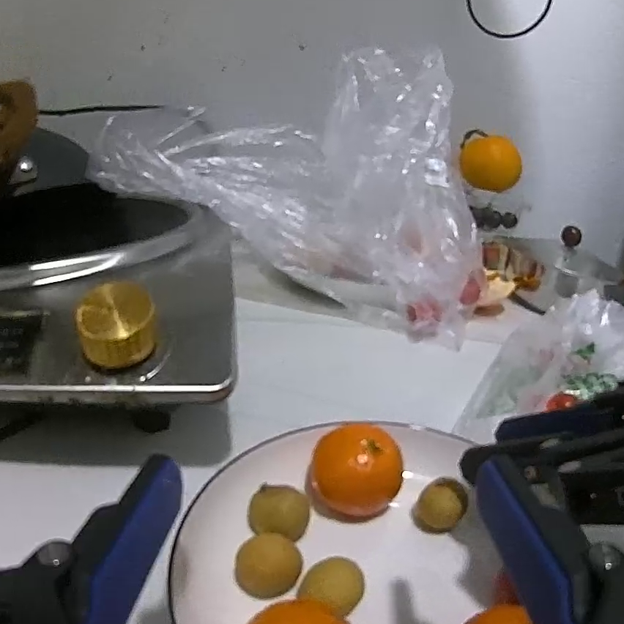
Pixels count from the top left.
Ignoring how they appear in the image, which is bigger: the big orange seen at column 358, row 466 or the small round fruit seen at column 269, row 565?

The big orange.

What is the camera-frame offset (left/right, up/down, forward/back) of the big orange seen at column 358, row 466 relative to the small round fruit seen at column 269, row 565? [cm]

Right by 3.5 centimetres, then up by 3.0 centimetres, then forward by 3.5 centimetres.

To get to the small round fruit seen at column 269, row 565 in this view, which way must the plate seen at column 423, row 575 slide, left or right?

Left.

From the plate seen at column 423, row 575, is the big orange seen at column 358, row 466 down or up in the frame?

Up.

